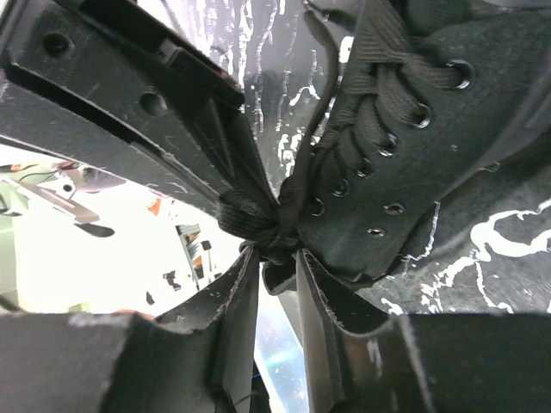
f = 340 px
Prompt: Please estimate how far the shoe at x=442, y=95 lies ahead of the gripper tips along its pointing axis. Roughly is fine. Write numbers in words.
Response: one centimetre

Prompt: In this wrist-cam shot, is the shoe at x=442, y=95 on the left or the right side of the fingers?
Response: right

